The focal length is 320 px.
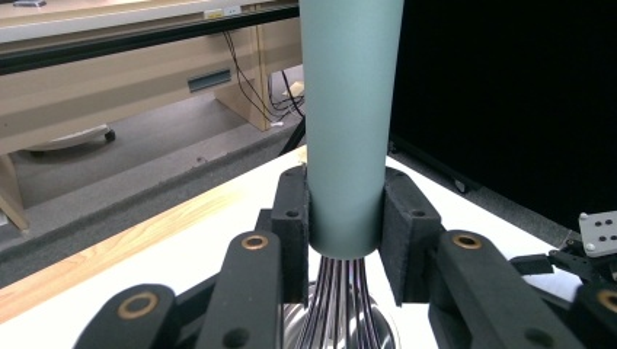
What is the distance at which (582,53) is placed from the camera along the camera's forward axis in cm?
81.5

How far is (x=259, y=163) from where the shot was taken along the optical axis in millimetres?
1595

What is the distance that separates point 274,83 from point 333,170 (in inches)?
77.17

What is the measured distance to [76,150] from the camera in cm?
167.0

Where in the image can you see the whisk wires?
(338, 306)

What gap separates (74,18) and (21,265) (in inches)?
35.05

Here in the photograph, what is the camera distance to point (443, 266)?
0.069 metres

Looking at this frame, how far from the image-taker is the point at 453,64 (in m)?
1.098

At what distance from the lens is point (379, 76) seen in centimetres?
7.8

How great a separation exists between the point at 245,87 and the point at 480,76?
1.081 metres

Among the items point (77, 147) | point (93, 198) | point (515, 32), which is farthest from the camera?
point (77, 147)

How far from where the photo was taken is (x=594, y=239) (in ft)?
0.901

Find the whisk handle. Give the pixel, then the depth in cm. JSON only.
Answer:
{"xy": [348, 124], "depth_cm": 8.1}

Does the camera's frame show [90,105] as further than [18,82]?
Yes

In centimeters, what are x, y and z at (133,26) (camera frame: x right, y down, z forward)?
(-62.4, -52.6, 111.3)

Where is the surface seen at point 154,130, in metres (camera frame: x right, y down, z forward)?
(-0.892, -0.259, 1.826)

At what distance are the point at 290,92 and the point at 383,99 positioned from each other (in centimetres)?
195.7

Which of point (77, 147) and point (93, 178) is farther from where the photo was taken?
point (77, 147)

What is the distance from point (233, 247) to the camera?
0.069 metres
